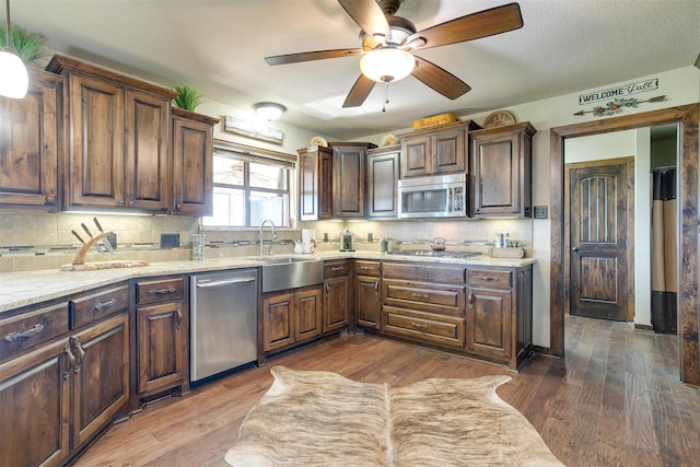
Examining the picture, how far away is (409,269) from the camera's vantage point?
359 cm

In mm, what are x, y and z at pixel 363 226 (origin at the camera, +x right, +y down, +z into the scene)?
(192, -92, 4809)

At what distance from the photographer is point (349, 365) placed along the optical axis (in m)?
3.04

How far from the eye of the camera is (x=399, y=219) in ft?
13.6

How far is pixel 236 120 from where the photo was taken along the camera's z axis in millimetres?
3662

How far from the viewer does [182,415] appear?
2236mm

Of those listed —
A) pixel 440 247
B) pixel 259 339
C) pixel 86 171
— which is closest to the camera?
pixel 86 171

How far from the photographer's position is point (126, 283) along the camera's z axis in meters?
2.22

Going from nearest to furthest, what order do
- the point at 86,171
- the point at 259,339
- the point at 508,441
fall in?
the point at 508,441 → the point at 86,171 → the point at 259,339

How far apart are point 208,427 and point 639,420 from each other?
2.67 meters

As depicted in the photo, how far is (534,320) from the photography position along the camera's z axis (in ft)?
11.4

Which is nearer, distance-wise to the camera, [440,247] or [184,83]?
[184,83]

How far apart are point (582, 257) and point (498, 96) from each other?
2.97 meters

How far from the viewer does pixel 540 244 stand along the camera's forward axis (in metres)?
3.45

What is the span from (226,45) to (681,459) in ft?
12.1

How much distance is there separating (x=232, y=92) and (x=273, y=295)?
1978 mm

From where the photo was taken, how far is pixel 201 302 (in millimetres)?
2605

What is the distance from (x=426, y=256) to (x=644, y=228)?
114 inches

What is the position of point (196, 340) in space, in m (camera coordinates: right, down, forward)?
(-1.15, 0.81, 2.57)

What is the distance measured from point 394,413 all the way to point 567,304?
13.7ft

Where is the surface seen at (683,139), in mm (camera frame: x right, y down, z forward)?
(2681, -757, 2758)

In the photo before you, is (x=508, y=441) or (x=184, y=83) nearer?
(x=508, y=441)

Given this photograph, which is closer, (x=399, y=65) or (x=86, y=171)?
(x=399, y=65)
